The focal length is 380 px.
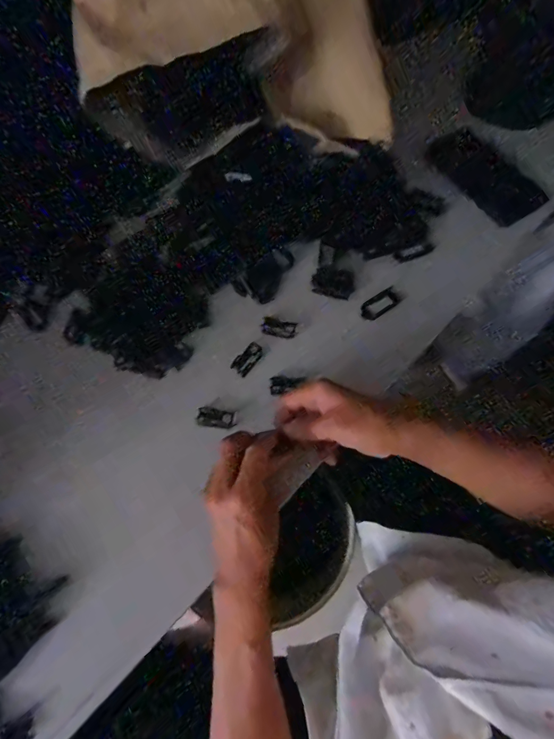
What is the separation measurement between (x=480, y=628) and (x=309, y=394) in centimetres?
21.7

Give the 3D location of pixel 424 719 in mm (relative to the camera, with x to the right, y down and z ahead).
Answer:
(89, 213, 233)

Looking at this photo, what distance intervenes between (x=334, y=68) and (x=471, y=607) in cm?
55.6

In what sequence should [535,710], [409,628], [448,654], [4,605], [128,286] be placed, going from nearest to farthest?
[535,710], [448,654], [409,628], [4,605], [128,286]

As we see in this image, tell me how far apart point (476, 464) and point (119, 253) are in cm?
44.7

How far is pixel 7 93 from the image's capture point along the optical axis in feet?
1.197

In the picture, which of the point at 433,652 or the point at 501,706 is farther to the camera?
the point at 433,652

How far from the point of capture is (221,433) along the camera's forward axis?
1.399 feet

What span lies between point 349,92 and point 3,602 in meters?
0.656

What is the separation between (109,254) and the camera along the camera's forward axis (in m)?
0.448

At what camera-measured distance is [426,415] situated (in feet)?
1.230

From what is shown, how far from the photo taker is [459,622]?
0.286 m

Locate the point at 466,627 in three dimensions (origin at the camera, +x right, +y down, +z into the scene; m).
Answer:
(0.138, 0.188, 0.279)

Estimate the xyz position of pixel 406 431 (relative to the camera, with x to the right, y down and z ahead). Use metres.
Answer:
(0.128, 0.061, 0.379)

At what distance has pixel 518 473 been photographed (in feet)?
1.123

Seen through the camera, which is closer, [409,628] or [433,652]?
[433,652]

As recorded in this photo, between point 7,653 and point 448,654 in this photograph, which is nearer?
point 448,654

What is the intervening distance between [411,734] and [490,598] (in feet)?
0.366

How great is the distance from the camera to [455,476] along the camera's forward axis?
0.362m

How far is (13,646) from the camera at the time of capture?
35.2cm

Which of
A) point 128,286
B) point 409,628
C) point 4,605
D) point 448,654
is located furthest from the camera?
point 128,286

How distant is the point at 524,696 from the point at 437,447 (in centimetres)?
19.2

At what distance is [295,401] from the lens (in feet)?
1.203
